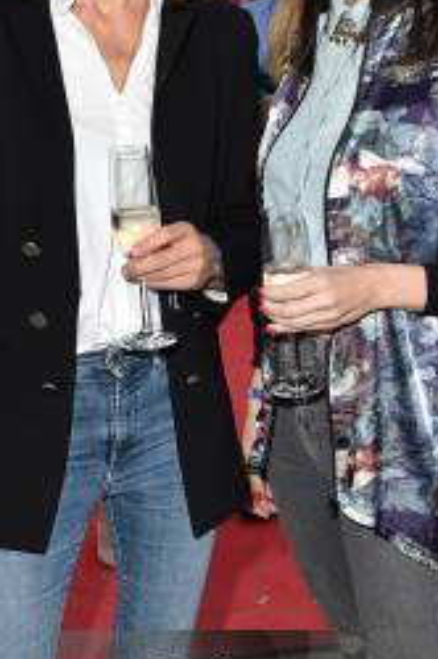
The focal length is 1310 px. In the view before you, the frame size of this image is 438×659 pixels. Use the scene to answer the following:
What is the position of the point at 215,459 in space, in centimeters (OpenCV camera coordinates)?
(-1, 22, 219)

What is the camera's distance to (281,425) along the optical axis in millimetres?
2276

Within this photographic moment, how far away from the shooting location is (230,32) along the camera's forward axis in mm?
2251

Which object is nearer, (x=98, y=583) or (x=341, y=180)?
(x=341, y=180)

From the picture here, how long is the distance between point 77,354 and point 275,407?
40cm

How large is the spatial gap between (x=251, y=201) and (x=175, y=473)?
49cm

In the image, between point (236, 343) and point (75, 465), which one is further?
point (236, 343)

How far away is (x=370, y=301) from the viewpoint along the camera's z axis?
191cm

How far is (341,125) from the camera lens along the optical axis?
81.0 inches

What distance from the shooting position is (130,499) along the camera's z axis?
220cm

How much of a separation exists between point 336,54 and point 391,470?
2.23 feet

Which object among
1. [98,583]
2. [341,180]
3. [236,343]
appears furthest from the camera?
[236,343]

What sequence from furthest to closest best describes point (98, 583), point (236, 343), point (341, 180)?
1. point (236, 343)
2. point (98, 583)
3. point (341, 180)

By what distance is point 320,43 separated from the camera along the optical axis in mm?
2250

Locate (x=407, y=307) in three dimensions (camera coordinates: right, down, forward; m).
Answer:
(0.28, -0.03, 1.94)

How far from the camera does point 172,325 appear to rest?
2.09 metres

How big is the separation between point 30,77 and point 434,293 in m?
0.69

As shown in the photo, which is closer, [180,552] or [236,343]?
[180,552]

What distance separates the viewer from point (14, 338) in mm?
2023

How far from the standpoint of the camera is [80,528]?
215 centimetres

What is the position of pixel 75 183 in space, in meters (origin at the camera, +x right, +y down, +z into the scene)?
(-0.22, -0.22, 2.04)

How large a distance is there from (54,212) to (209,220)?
12.4 inches

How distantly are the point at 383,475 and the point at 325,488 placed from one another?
0.67ft
